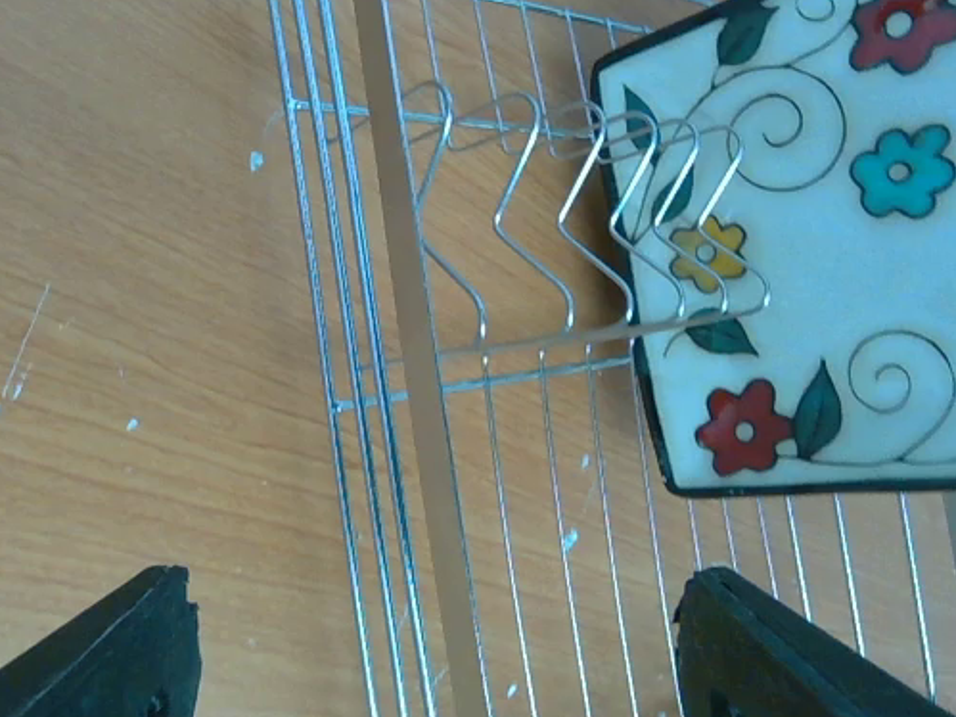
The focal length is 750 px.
**Question:** Does the square plate at (876, 79) lie within 0.1 m of the gripper's fingertips in a direct line? (yes/no)
**Answer:** no

**Question:** Assuming the gripper does not move, does the dish rack at (518, 578) need to slide leftward to line up with it? (yes/no)
**Answer:** yes

**Question:** To get the dish rack at (518, 578) onto the square plate at (876, 79), is the required image direction down or up?
**Answer:** up

